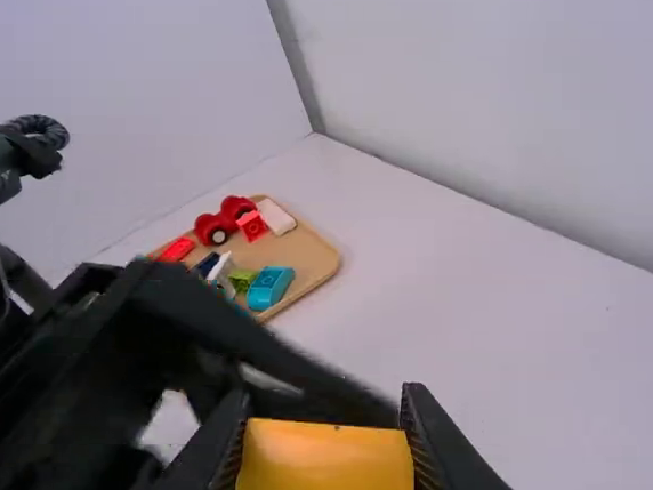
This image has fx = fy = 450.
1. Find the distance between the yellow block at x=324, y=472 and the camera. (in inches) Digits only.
3.1
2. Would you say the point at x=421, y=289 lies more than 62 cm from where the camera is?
Nope
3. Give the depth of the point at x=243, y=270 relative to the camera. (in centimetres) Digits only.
53.9
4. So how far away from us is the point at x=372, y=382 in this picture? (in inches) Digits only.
15.5
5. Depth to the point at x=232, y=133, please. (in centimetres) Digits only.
80.0
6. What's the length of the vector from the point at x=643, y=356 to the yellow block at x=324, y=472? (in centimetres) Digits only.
35.5
